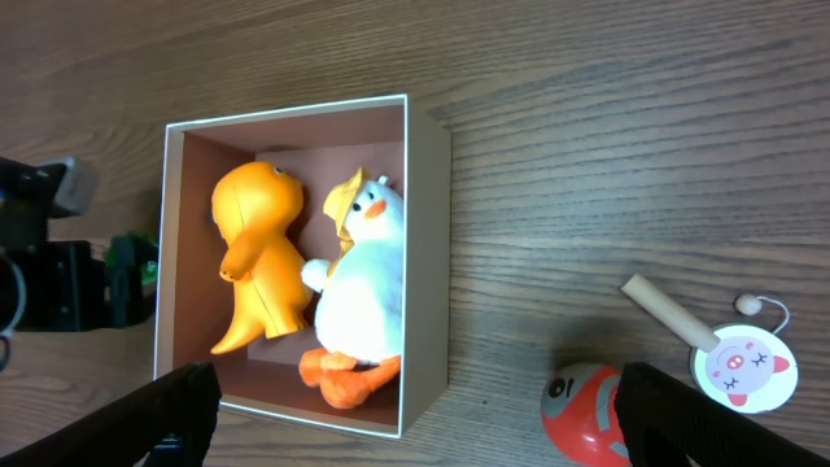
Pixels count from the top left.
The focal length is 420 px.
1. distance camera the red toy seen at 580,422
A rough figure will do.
about 0.22 metres
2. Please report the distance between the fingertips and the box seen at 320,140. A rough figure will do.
about 0.28 metres
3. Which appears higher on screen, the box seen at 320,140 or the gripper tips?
the box seen at 320,140
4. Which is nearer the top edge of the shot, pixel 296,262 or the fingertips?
pixel 296,262
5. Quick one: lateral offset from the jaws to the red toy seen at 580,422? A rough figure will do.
right: 0.09 metres
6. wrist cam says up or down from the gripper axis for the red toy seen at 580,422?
down
